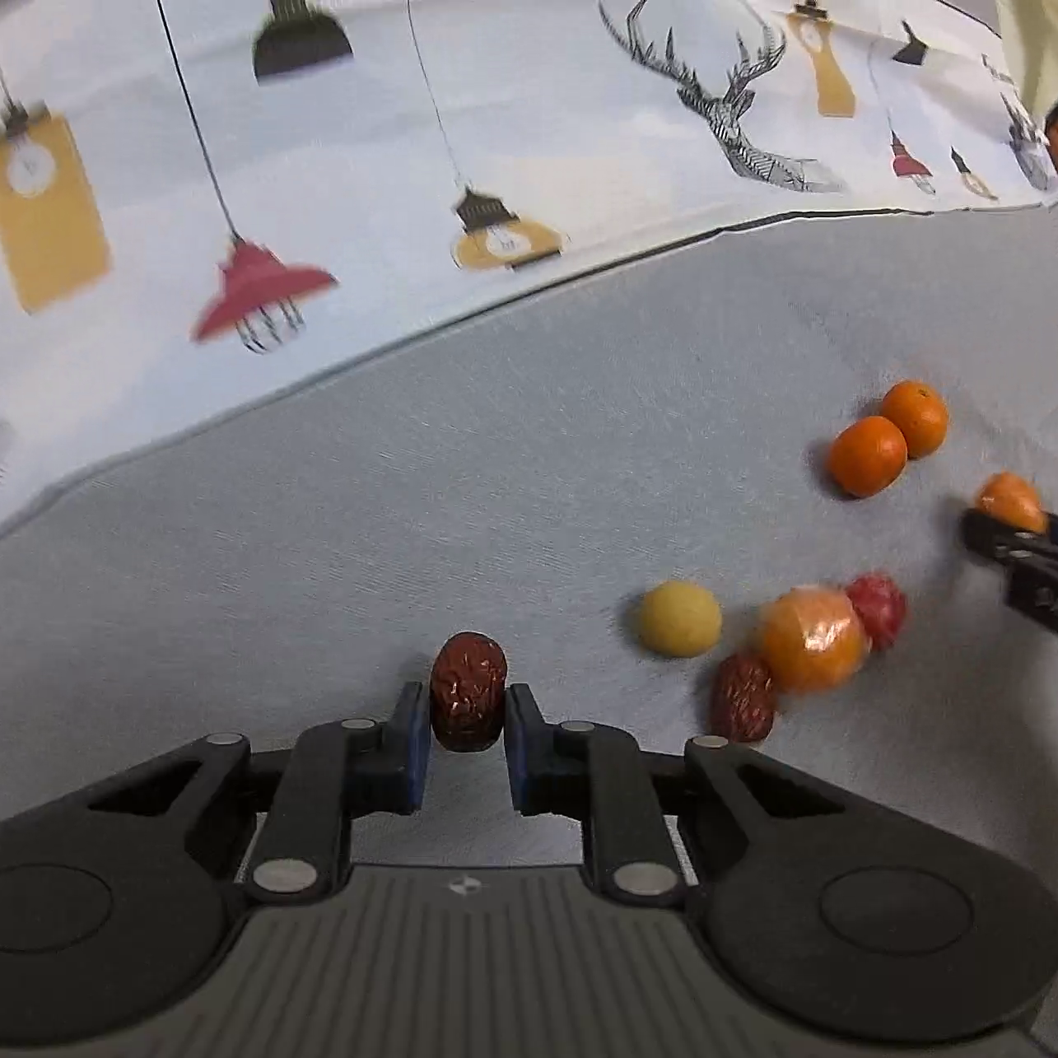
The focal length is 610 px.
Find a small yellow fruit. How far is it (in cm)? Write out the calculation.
Position in the image: (677, 615)
Endpoints: (680, 580), (680, 657)
Apparent span = 657 − 580 = 77 px
Actual span ≈ 2.5 cm
Depth = focal length × actual span / apparent span = 610 × 2.5 / 77 = 19.8 cm
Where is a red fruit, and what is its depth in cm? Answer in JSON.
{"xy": [878, 599], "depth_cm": 18.3}
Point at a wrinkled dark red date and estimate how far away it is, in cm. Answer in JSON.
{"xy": [467, 685], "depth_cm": 14.4}
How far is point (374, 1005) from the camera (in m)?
0.04
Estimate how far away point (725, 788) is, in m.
0.08
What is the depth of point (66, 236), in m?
0.25
